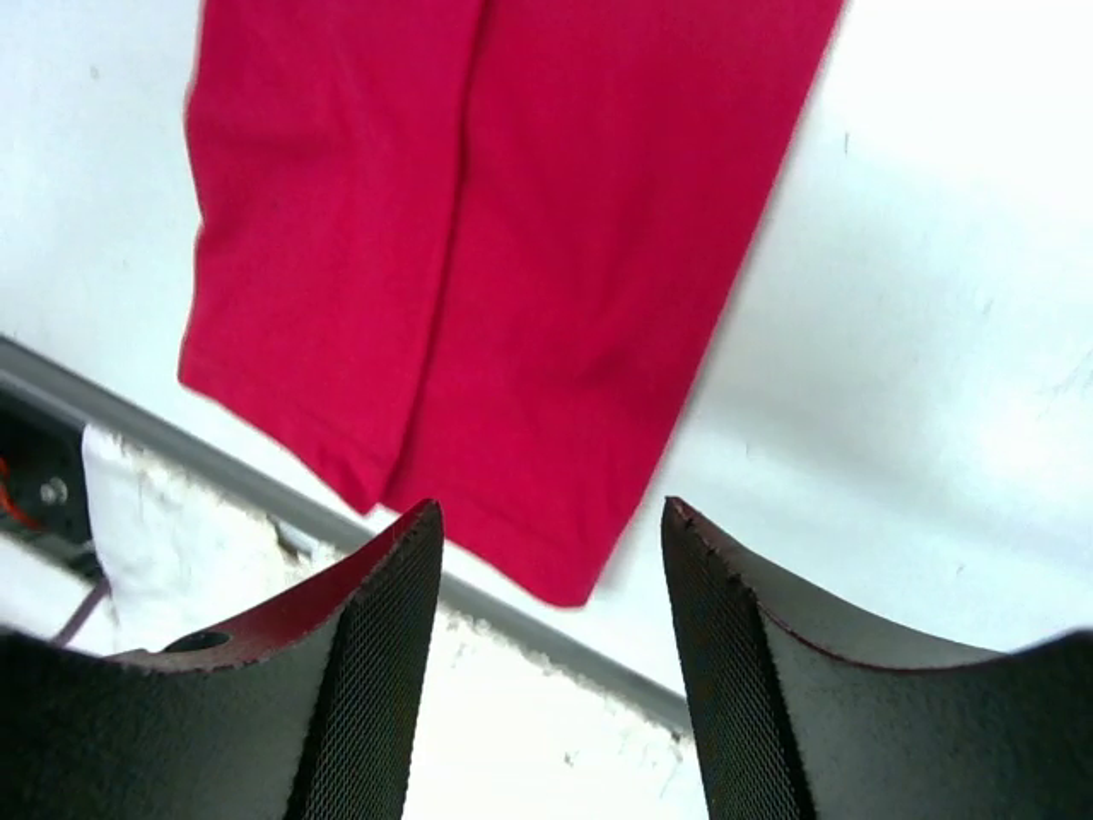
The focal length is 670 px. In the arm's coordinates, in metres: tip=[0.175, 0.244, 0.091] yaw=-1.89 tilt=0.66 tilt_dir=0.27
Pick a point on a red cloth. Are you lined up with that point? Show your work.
Red cloth: at (480, 212)
Where the gripper would land if lowered straight down: (652, 403)
Gap right in the image ≈ -0.059 m
Gap up in the image ≈ 0.058 m
Image right, in the arm's axes = (cos(yaw), sin(yaw)) = (cos(-1.89), sin(-1.89)) = (-0.314, -0.949)
Image up, in the arm's axes = (-sin(yaw), cos(yaw)) = (0.949, -0.314)
Move = gap right · image right + gap up · image up = -0.059 · (-0.314, -0.949) + 0.058 · (0.949, -0.314) = (0.074, 0.038) m
New position = tip + move = (0.175, 0.244) + (0.074, 0.038) = (0.249, 0.282) m
Distance to move = √(0.074² + 0.038²) = 0.083 m
Lined up (within 0.02 m)? 0.083 ≥ 0.02, so no
